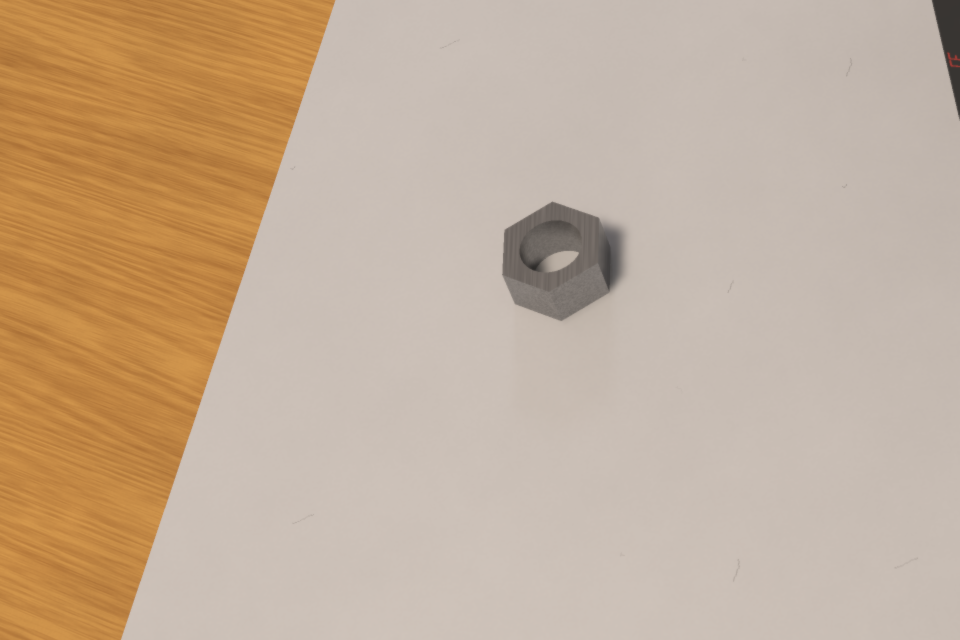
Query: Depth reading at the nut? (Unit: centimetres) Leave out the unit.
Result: 64.2
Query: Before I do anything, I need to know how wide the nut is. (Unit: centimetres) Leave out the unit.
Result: 2.2
